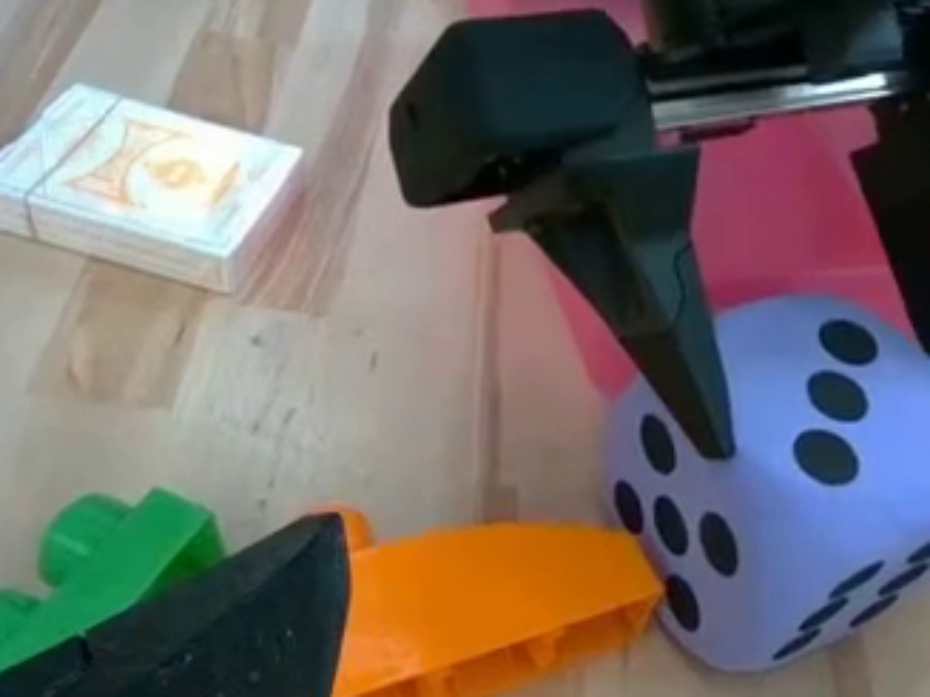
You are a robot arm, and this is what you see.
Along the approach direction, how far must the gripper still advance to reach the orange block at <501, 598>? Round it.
0.11 metres.
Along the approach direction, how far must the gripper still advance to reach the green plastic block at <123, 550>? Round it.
0.10 metres.
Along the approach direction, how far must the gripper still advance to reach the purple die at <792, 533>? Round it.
0.10 metres.
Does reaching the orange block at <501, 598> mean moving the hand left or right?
Left, judging by the image.
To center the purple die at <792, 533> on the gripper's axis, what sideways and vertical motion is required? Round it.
Move 0.04 metres right and 0.05 metres down.
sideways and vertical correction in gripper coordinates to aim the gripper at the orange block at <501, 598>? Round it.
Go 0.04 metres left and 0.08 metres down.
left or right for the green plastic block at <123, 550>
Hmm, left.
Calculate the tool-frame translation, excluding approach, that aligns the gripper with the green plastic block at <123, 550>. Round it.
You'd move 0.13 metres left and 0.06 metres down.
